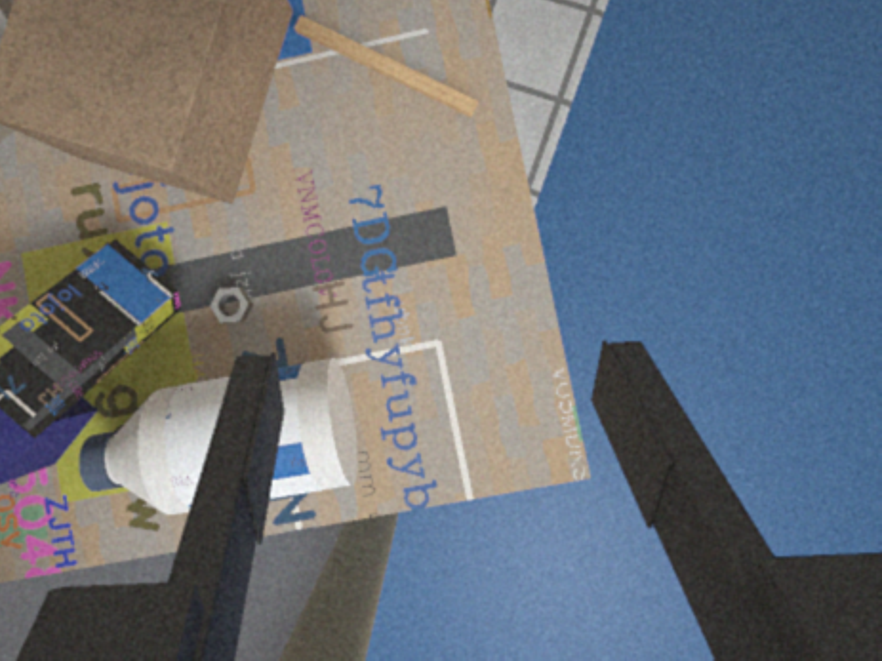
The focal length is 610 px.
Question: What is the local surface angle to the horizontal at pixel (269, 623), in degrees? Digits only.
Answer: 90

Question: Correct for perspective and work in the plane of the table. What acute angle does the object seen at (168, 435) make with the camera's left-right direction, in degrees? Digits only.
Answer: 10

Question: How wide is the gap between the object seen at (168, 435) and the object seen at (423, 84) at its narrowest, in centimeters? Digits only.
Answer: 16

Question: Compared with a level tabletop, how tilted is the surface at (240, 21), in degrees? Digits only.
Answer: 90

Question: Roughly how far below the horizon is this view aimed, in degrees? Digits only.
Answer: 89

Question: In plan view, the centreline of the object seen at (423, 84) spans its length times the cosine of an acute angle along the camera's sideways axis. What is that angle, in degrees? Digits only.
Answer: 28

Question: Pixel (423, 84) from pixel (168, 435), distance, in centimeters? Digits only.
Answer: 23

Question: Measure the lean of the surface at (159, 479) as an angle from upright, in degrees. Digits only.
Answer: 75

